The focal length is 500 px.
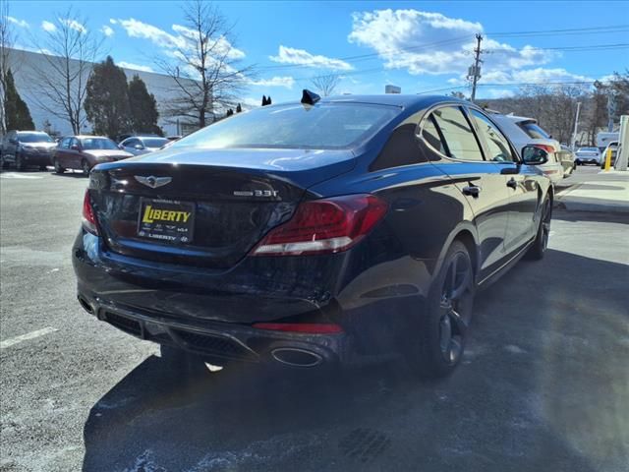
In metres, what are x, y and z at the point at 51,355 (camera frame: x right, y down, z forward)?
(-1.74, 0.79, 3.30)

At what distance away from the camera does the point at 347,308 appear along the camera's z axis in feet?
6.92

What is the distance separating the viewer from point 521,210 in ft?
14.3

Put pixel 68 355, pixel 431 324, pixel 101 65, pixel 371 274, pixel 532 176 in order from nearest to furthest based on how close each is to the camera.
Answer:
pixel 371 274, pixel 431 324, pixel 68 355, pixel 532 176, pixel 101 65

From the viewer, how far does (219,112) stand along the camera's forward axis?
35500 mm

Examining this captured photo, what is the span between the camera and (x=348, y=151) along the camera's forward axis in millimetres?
2465

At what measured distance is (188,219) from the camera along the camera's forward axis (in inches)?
90.8

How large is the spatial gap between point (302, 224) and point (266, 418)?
3.71 feet

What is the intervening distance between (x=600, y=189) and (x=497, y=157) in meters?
10.6

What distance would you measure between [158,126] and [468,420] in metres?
43.7

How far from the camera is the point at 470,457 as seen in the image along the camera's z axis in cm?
225

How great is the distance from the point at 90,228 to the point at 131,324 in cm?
60

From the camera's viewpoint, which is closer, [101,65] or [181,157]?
[181,157]

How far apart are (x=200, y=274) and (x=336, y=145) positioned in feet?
3.24

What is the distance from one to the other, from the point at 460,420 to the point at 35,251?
225 inches

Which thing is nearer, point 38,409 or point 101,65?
point 38,409

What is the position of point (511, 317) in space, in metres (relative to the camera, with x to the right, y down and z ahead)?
(1.58, 0.65, 4.00)

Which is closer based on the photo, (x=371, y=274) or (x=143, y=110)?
(x=371, y=274)

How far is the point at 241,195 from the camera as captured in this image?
2.16 meters

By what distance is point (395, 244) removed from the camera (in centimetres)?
232

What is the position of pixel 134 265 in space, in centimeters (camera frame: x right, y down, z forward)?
(-88, 14, 243)

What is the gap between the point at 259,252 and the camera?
6.98 feet

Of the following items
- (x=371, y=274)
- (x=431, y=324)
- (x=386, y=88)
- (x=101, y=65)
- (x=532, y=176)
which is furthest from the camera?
(x=101, y=65)
